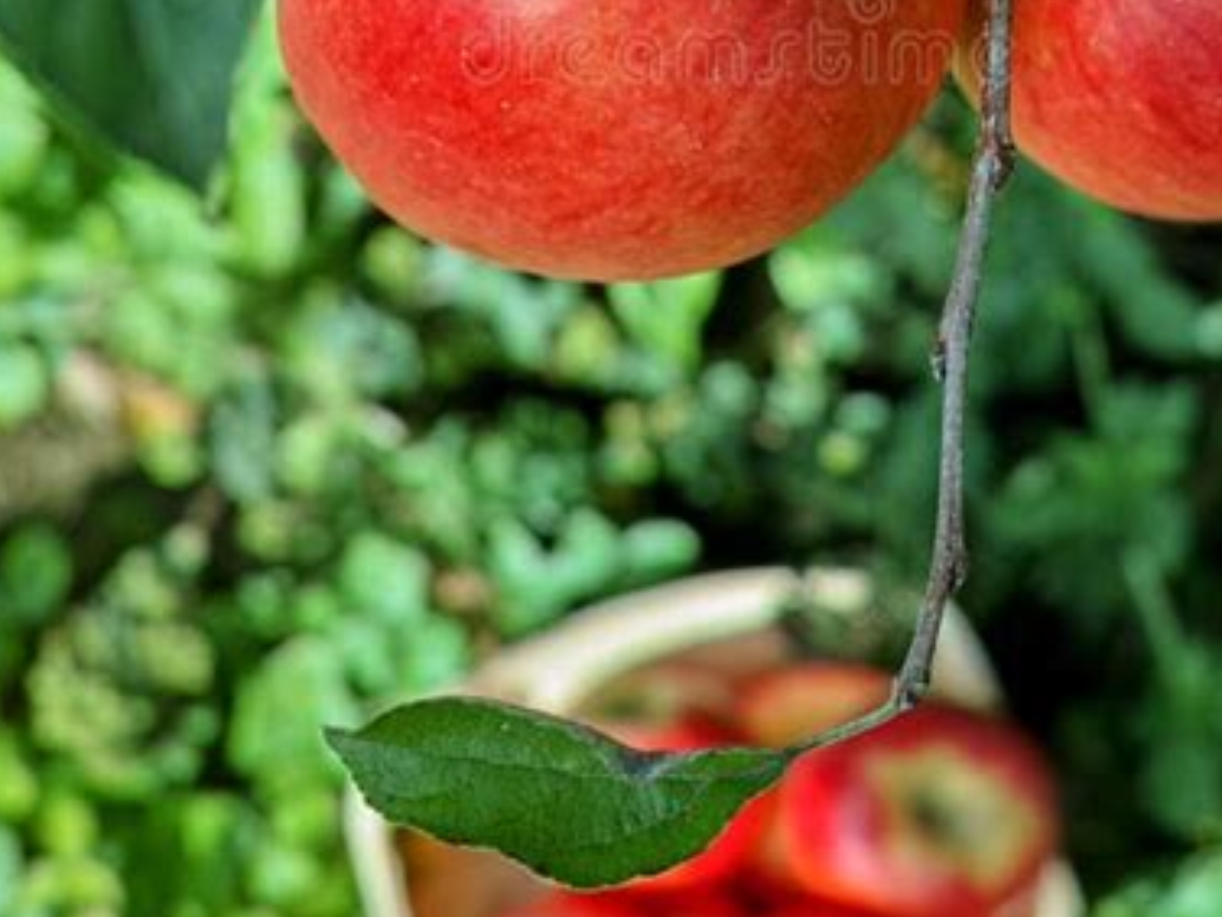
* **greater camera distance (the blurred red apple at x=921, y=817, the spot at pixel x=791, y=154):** The blurred red apple at x=921, y=817
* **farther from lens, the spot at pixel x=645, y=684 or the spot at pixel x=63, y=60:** The spot at pixel x=645, y=684
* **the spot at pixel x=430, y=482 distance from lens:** 1127 millimetres
